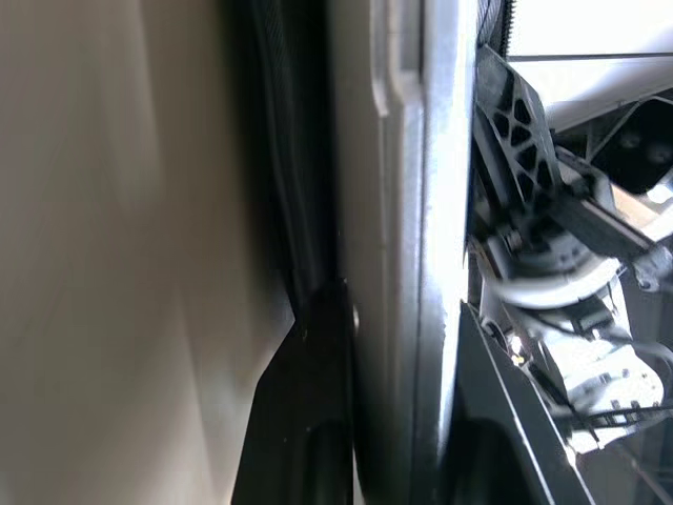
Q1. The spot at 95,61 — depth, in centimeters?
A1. 6.0 cm

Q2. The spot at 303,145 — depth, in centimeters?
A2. 8.1 cm

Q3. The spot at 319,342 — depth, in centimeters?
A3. 6.8 cm

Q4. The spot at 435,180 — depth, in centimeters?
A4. 5.4 cm

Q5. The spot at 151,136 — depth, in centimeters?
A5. 7.2 cm

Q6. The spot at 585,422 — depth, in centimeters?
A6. 25.6 cm

